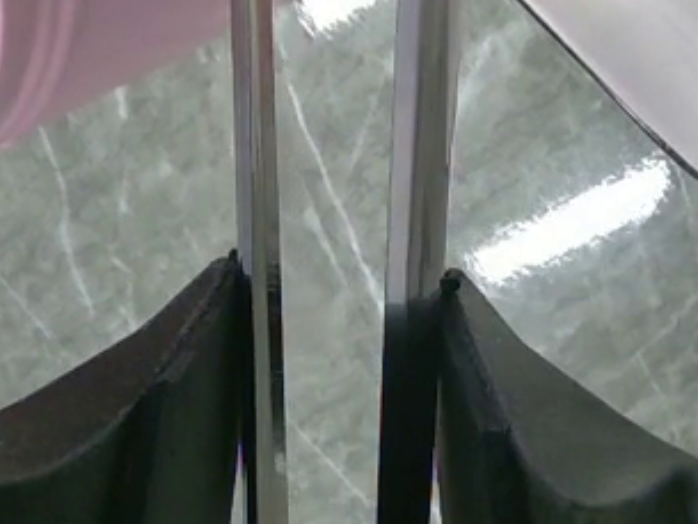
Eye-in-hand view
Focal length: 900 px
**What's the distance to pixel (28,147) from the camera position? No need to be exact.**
388 millimetres

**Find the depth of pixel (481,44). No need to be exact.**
289 millimetres

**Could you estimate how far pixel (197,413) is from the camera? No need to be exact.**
103 millimetres

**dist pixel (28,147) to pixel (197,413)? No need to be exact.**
317 millimetres

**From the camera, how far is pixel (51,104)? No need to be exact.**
196 millimetres

